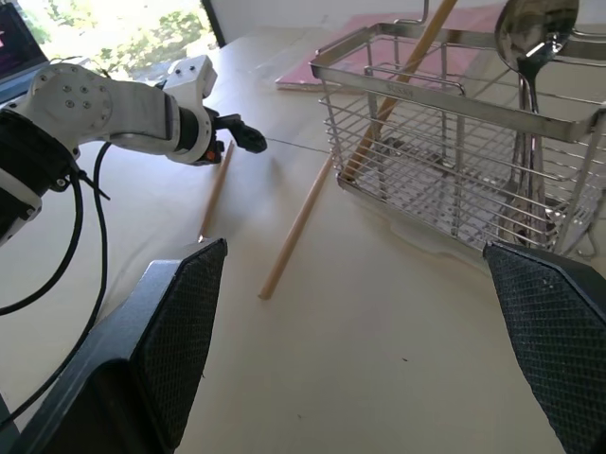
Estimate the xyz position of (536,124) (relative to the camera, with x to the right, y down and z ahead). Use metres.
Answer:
(0.115, -0.050, 0.179)

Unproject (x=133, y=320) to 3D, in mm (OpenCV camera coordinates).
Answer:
(-28, 16, 62)

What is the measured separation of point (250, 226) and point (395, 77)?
0.196 metres

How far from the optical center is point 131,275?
0.378m

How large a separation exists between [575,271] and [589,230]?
0.852ft

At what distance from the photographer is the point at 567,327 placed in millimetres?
68

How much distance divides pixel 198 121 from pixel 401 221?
0.750 feet

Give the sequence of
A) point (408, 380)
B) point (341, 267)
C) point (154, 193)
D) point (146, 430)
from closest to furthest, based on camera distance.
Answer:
point (146, 430) < point (408, 380) < point (341, 267) < point (154, 193)

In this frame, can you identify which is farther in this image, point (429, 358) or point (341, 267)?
point (341, 267)

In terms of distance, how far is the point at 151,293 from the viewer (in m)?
0.068

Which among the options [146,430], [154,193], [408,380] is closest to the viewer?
[146,430]

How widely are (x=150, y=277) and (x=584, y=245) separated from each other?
12.05 inches

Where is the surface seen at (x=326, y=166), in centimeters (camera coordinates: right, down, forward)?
(3.1, -6.9, 43.0)

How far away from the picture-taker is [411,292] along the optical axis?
0.282 metres

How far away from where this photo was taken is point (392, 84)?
229 millimetres

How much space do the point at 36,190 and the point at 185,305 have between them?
0.862 feet

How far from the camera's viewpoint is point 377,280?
298mm

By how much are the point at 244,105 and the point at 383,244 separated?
0.399 m

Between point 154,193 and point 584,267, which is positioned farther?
point 154,193

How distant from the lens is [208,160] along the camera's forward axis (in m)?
0.432

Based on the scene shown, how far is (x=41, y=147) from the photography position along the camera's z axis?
0.871 ft

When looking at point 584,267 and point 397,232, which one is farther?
point 397,232

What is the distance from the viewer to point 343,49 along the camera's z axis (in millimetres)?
318
